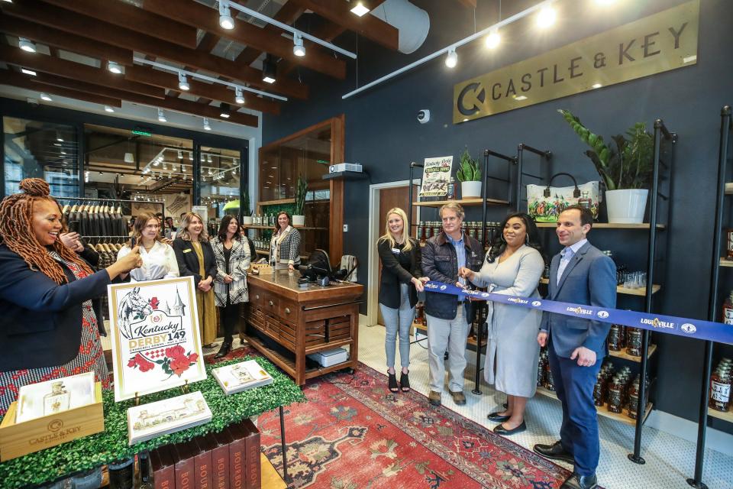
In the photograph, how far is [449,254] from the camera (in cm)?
277

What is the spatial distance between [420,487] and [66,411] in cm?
174

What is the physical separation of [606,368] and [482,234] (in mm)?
1359

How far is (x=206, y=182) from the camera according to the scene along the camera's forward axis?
762 cm

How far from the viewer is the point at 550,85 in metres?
3.09

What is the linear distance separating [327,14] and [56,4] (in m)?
2.55

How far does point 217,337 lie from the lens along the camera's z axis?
453cm

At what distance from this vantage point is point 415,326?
3.70 m

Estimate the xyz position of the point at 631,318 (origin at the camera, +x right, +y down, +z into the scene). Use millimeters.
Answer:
(1483, 417, 1922)

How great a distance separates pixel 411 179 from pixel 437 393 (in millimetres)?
2144

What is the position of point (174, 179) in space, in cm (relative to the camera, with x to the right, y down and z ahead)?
(-473, -159, 844)

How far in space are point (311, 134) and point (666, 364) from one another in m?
5.71

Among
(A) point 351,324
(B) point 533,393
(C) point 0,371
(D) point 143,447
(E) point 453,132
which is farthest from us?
(E) point 453,132

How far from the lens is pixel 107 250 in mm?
4555

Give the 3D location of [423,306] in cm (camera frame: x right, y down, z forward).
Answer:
(62, 68, 374)

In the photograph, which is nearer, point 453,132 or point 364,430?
point 364,430

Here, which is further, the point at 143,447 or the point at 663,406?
the point at 663,406

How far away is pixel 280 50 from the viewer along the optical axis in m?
4.23

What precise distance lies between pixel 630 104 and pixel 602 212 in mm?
858

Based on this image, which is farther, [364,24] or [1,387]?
[364,24]

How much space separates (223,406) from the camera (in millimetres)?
1360

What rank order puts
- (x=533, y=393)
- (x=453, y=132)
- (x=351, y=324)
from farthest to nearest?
(x=453, y=132) > (x=351, y=324) > (x=533, y=393)

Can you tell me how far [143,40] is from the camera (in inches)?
165
